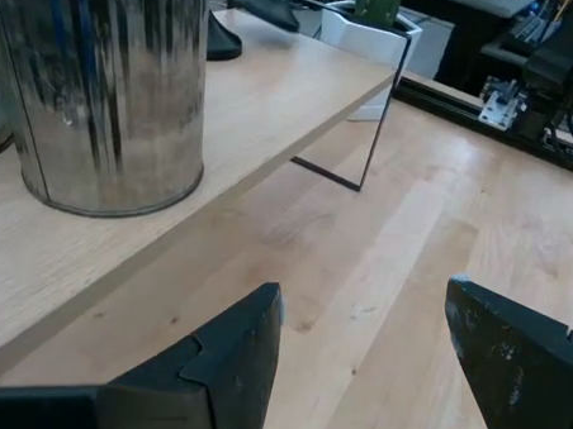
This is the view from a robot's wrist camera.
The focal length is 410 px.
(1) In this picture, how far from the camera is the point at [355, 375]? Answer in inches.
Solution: 11.7 in
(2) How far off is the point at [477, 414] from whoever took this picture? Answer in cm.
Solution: 28.6 cm
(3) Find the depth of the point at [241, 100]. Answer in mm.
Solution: 280 mm
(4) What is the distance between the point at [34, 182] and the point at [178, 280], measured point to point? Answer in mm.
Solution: 186 mm
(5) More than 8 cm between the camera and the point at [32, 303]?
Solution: yep
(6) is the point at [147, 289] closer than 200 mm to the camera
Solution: nope
